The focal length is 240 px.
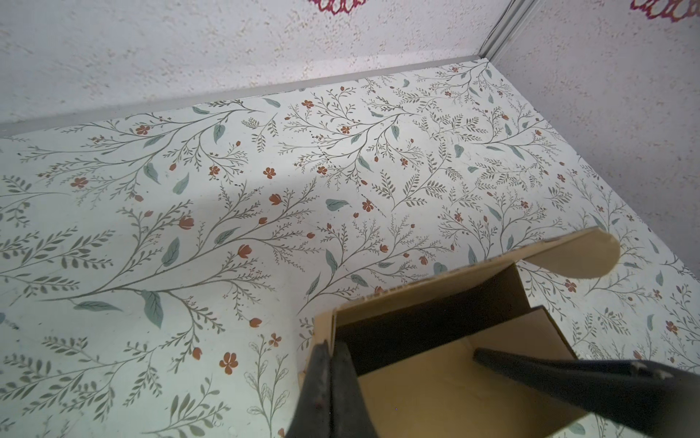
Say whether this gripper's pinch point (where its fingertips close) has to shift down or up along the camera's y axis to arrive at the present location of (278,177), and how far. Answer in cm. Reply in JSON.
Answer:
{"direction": "up", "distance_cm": 10.0}

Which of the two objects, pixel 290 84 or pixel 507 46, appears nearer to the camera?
pixel 290 84

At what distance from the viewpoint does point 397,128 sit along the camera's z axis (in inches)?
16.29

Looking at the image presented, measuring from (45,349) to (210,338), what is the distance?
0.135m

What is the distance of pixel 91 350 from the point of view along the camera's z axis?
219 mm

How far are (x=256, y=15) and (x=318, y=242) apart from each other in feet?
1.026

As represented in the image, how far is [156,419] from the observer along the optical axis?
20.8 cm

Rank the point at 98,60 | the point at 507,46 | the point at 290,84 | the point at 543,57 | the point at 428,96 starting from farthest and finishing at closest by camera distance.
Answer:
the point at 507,46, the point at 543,57, the point at 428,96, the point at 290,84, the point at 98,60

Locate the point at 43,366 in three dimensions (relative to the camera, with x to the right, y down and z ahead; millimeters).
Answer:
(-247, 121, 209)

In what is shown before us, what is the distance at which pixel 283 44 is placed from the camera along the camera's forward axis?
39.4cm

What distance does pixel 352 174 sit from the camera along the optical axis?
0.356 m

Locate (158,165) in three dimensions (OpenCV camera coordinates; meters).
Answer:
(-0.216, -0.059, 0.306)

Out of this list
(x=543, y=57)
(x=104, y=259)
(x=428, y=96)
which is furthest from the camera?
(x=543, y=57)

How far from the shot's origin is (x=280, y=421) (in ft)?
0.732

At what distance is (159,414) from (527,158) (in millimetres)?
621

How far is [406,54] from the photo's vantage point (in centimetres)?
51.6

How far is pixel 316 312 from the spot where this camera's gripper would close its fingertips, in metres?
0.180

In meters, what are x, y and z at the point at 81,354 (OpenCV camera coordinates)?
(-0.223, 0.115, 0.217)

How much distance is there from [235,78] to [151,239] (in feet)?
0.895

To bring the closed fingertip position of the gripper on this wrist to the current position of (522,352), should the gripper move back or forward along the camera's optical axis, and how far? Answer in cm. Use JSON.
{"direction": "forward", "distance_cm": 4.9}

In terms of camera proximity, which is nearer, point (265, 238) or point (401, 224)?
point (265, 238)

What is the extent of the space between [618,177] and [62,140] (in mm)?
934

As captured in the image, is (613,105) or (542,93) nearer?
(613,105)

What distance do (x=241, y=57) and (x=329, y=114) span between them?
0.157 meters

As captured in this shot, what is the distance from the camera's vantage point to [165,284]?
9.93 inches

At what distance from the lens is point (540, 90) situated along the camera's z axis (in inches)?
22.38

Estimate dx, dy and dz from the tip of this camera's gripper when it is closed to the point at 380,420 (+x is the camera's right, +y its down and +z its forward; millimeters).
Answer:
(23, 41, 23)
